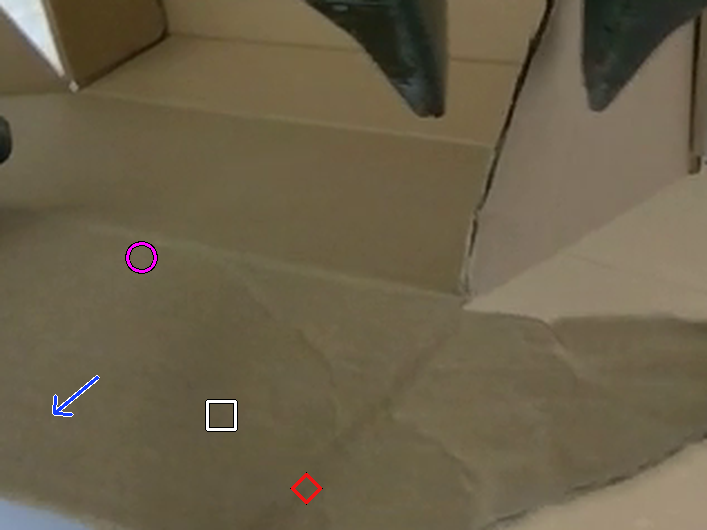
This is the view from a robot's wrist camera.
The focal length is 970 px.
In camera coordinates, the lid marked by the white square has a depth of 12.0 centimetres.
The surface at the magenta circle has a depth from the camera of 16.3 centimetres.
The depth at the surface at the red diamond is 10.6 centimetres.
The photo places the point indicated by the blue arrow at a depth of 12.0 centimetres.
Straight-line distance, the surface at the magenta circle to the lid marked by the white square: 5.1 centimetres.
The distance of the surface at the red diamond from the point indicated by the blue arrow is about 3.3 centimetres.
